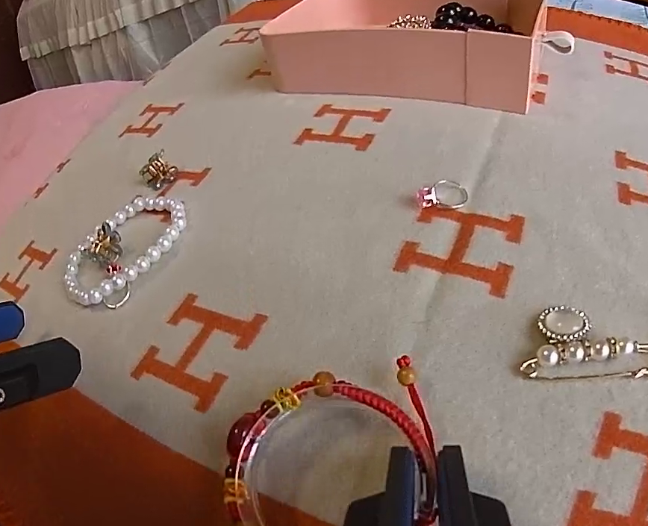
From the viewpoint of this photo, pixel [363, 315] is 6.6 inches away.
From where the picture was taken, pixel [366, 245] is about 7.5 inches away.
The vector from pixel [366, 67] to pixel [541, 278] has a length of 6.7 inches.
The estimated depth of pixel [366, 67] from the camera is 10.2 inches.
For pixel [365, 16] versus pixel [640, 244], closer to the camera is pixel [640, 244].
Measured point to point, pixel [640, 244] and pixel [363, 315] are 4.8 inches apart.
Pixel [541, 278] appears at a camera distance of 6.3 inches.
